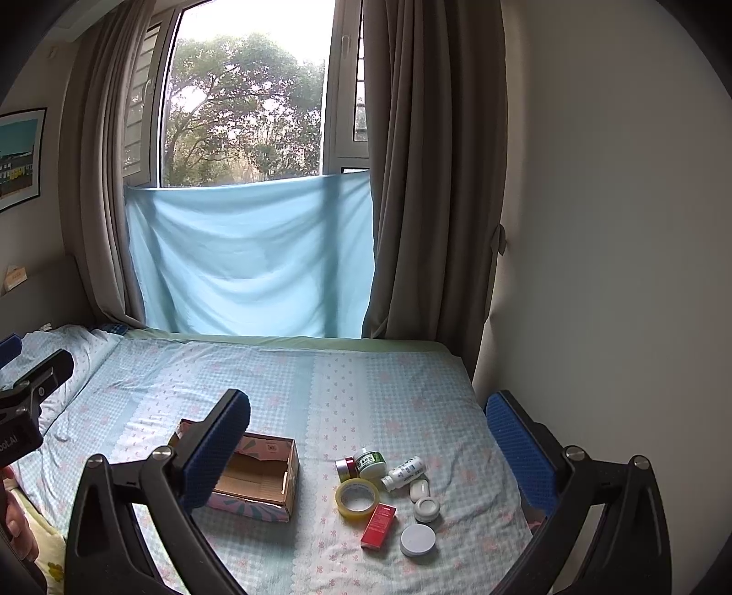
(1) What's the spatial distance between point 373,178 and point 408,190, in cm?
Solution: About 15.2 cm.
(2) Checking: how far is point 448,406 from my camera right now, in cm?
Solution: About 79.8 cm.
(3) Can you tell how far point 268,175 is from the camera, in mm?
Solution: About 1043 mm.
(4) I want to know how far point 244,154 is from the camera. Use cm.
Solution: About 99.3 cm.
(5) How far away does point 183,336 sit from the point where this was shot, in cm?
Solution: About 104.1 cm.
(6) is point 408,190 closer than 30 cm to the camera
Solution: No.
